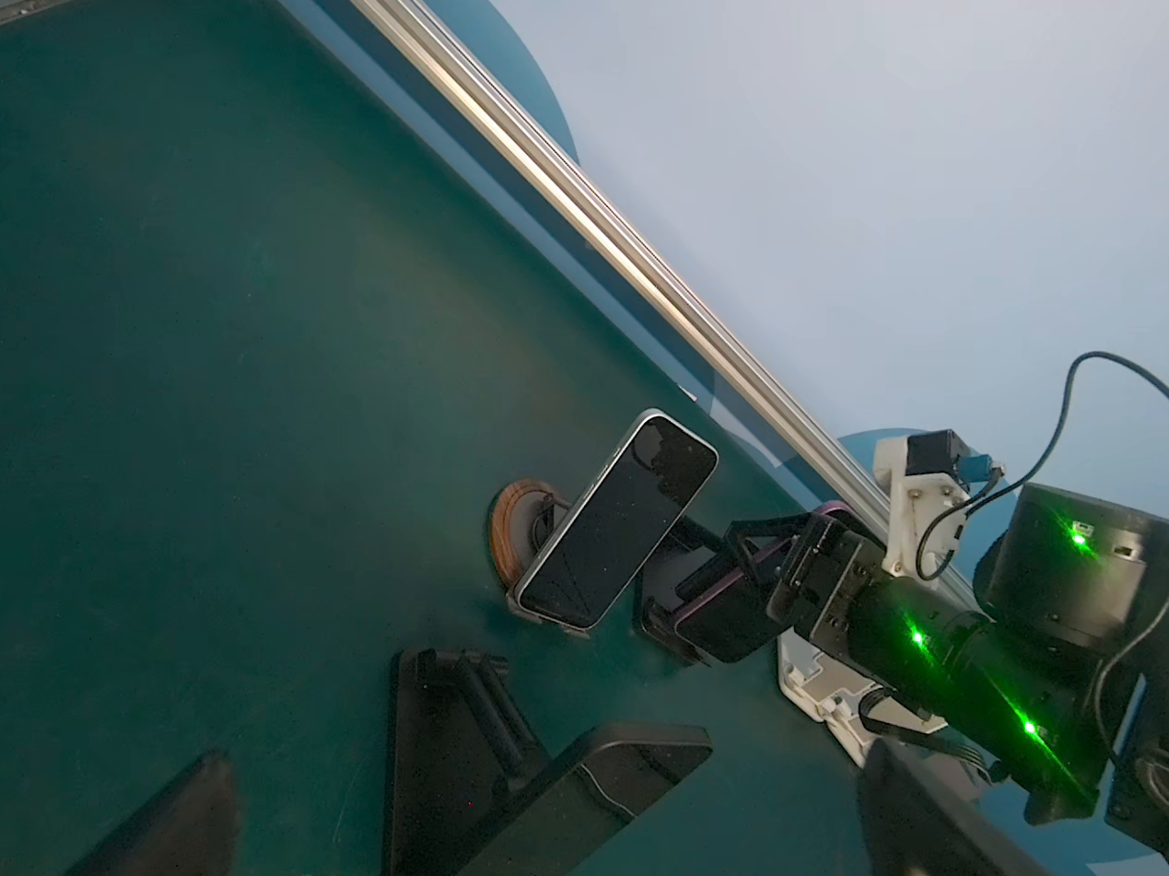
What's the distance to the black stand at pixel (496, 815) from the camera position?
a) 75.3 cm b) 42.3 cm c) 134.2 cm d) 23.7 cm
d
camera to the phone at pixel (613, 528) distance pls
a) 98.1 cm b) 60.8 cm c) 158.3 cm d) 37.7 cm
d
How long is the phone at pixel (613, 528), measured along its longest visible side?
a) 14.2 cm b) 50.3 cm c) 33.0 cm d) 21.6 cm
a
